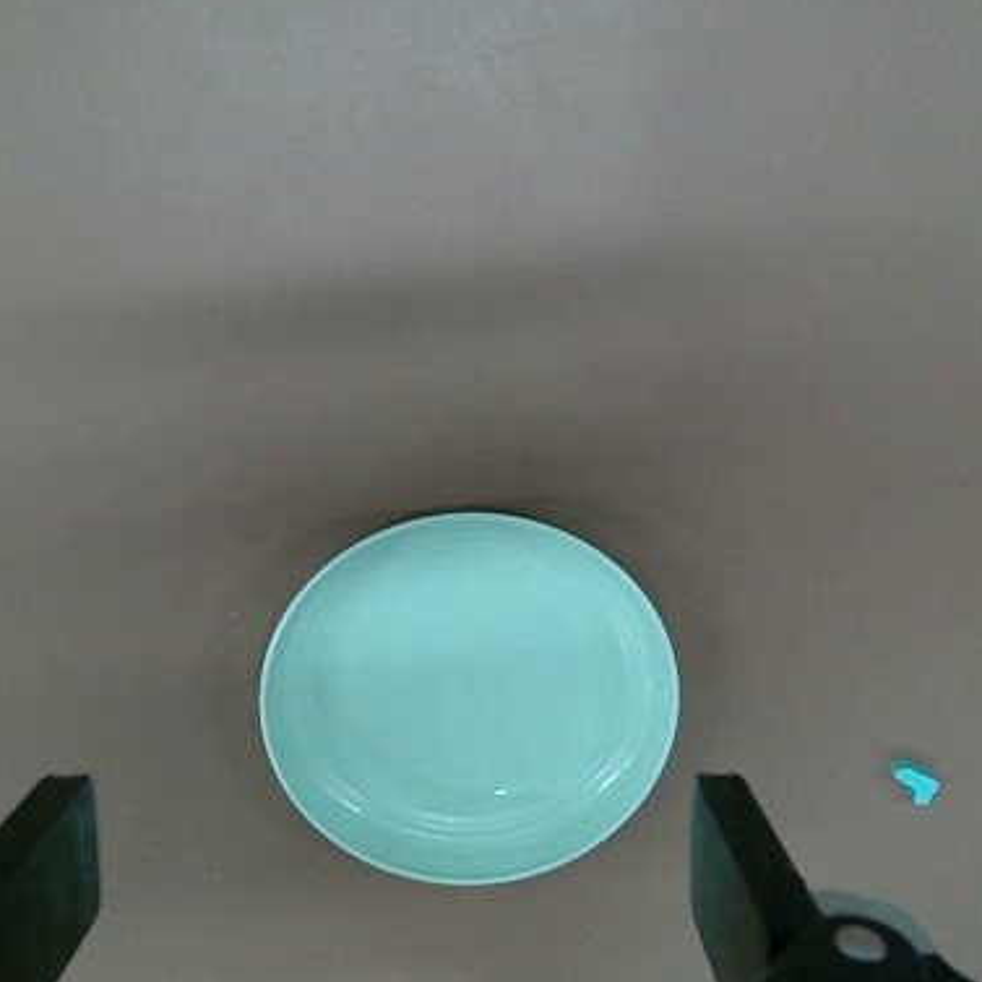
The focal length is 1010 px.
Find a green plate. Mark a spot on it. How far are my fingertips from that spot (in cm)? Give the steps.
Where the fingertips would meet: at (397, 796), depth ≈ 16.4 cm
Green plate: at (472, 678), depth ≈ 49.3 cm
Ahead = object depth - fingertip depth = 49.3 - 16.4 = 32.9 cm
Right of the fingertips ≈ 1.6 cm
Down from the fingertips ≈ 6.6 cm
Straight-line distance = sqrt(ahead^2 + right^2 + down^2) = sqrt(32.9^2 + 1.6^2 + 6.6^2) = 33.6 cm
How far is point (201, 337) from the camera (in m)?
0.45
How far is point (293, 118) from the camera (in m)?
0.43
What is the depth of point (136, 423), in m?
0.46
